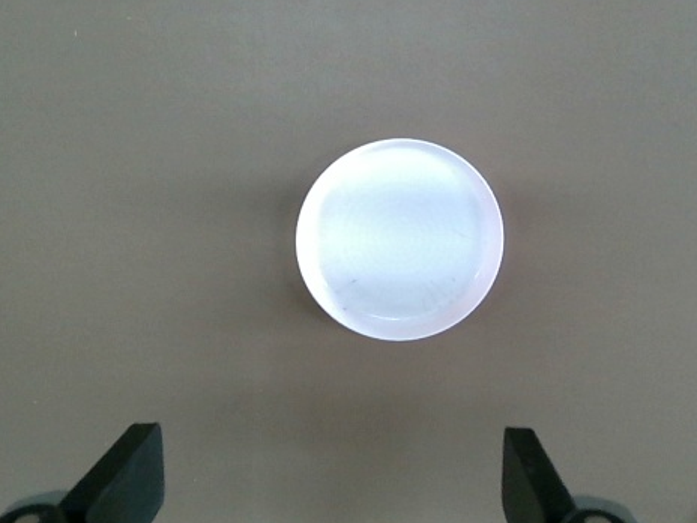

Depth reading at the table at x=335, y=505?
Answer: about 61.3cm
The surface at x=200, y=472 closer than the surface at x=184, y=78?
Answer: no
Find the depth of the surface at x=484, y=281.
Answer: about 52.9cm
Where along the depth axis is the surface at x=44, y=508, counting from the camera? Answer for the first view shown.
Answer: about 11.7cm
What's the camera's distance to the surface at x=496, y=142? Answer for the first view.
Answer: about 50.7cm
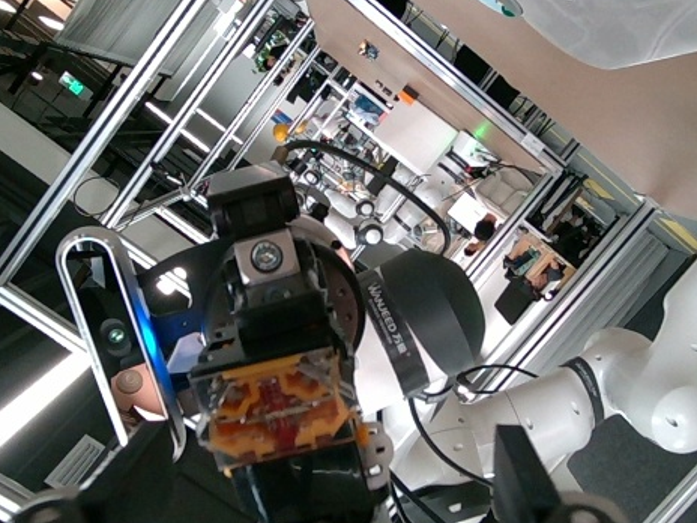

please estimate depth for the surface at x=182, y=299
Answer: about 30.2cm
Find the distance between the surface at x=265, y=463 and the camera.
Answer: about 19.1cm
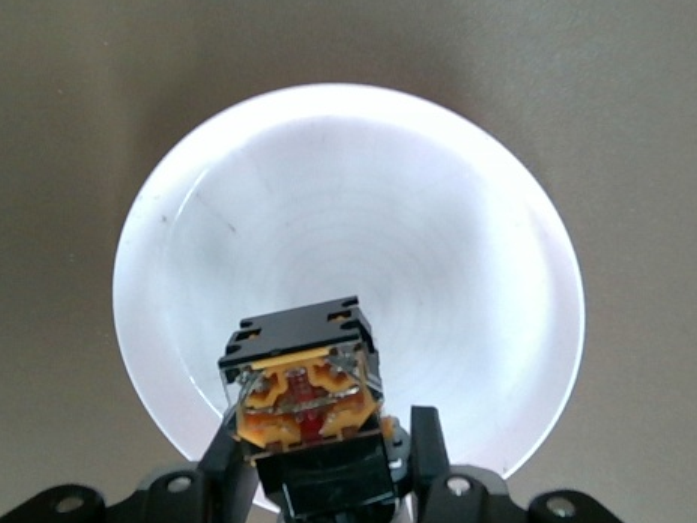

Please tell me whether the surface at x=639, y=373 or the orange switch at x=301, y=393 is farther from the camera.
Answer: the surface at x=639, y=373
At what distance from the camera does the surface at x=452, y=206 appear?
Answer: about 22.2cm
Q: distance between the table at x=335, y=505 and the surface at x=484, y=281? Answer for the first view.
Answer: about 28.3cm
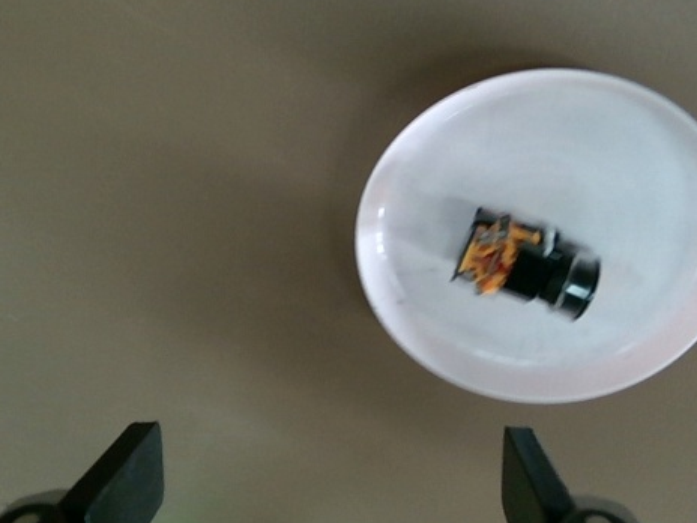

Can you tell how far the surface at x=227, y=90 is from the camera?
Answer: about 29.9cm
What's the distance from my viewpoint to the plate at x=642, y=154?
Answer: about 26.2cm
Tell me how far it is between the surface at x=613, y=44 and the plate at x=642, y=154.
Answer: about 5.2cm
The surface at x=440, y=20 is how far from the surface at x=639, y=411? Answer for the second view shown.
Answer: about 93.5cm
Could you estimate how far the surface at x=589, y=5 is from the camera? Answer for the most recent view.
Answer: about 24.2cm
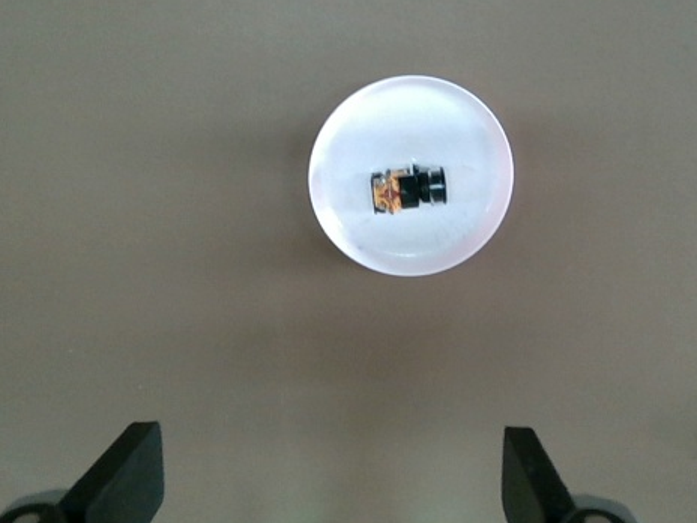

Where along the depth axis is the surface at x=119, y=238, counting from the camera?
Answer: about 56.6cm
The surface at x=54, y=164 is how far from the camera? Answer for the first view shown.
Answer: about 52.2cm
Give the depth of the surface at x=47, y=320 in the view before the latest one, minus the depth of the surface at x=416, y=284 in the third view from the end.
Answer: 17.5cm
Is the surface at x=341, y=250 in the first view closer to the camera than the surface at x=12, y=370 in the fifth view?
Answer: yes
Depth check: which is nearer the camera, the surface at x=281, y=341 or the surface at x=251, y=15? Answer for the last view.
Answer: the surface at x=251, y=15
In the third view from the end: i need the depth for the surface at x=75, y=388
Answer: about 28.0cm
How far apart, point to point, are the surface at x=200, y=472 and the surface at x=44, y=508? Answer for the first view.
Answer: about 52.3cm
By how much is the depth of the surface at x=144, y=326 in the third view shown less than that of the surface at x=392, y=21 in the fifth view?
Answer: 23.7cm
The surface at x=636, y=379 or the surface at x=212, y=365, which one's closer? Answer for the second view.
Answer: the surface at x=212, y=365
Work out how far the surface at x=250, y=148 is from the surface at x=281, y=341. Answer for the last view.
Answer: about 20.0cm
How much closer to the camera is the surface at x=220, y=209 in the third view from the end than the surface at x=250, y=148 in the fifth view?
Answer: 29.4cm
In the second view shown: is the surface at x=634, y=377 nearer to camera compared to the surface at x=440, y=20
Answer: yes
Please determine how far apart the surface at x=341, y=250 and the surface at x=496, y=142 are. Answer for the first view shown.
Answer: about 17.0cm
